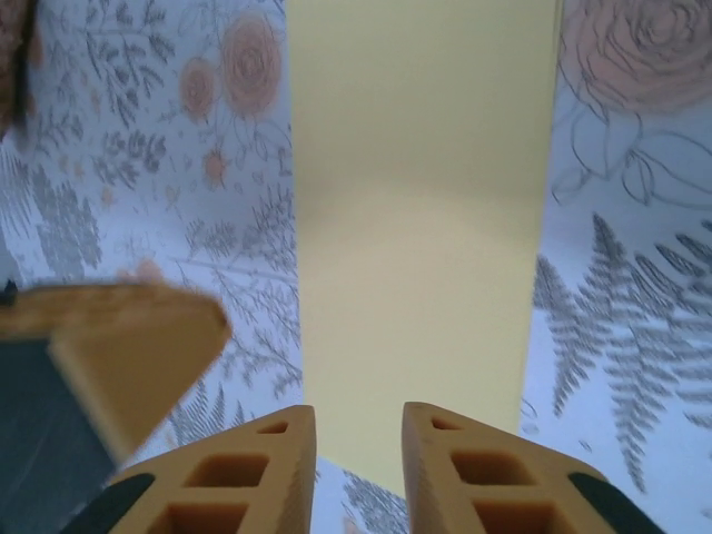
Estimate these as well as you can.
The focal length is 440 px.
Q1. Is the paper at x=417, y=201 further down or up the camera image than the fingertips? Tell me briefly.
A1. In the camera image, the paper at x=417, y=201 appears further up.

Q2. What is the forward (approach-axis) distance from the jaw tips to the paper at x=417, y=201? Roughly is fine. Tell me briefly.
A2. Close to 7 cm.

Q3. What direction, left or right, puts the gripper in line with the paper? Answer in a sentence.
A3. It's right for the paper.

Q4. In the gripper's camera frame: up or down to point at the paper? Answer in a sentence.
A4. The answer is up.

